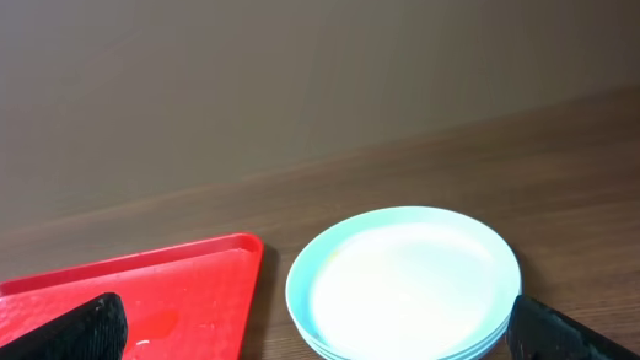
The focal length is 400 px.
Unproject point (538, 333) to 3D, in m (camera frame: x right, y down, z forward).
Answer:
(0.046, 0.032, 0.084)

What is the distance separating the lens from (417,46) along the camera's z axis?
548 mm

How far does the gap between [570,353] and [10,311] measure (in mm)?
589

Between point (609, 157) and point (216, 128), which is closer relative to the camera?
point (609, 157)

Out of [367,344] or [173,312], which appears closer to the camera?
[367,344]

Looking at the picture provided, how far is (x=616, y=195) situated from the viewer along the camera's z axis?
1.241 ft

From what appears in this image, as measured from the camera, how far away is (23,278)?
0.50 m

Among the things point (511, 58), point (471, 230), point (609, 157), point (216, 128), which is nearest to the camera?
point (471, 230)

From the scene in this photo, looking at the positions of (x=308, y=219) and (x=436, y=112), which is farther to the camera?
(x=436, y=112)

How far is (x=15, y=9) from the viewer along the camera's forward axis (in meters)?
0.54

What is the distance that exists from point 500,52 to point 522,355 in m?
0.55

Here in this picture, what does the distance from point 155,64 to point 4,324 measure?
0.37m

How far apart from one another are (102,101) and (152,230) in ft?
0.70

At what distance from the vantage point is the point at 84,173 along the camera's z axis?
0.66 meters

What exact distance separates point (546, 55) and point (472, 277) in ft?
1.26

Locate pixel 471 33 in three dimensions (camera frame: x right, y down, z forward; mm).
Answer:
(207, -200, 538)

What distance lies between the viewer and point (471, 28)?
1.755 feet

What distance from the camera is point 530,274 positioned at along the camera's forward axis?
323 millimetres

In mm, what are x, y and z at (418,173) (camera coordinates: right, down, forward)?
(126, -8, 512)

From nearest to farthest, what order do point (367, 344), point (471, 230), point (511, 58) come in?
point (367, 344)
point (471, 230)
point (511, 58)

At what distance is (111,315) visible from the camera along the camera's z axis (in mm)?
89

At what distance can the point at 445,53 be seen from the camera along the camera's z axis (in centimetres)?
55.2

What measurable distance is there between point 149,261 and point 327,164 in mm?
278
